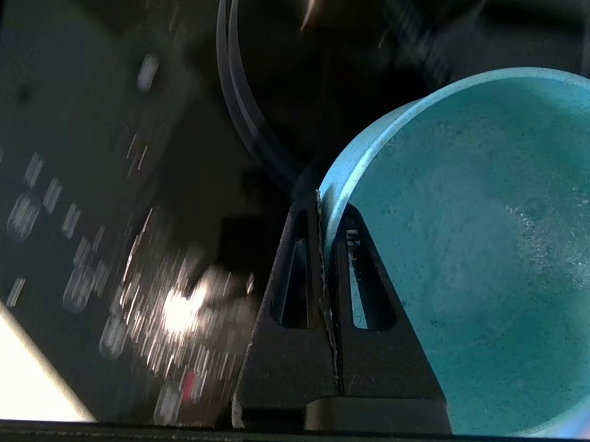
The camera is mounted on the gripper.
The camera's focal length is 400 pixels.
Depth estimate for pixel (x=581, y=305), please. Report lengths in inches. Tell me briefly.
Close to 7.3 inches.
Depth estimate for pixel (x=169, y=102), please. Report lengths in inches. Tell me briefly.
Close to 8.5 inches.
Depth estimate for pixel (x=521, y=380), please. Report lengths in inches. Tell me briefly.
Close to 7.1 inches.
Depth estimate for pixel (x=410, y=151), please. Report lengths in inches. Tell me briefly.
Close to 7.1 inches.
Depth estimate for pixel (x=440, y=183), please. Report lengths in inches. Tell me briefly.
Close to 7.5 inches.
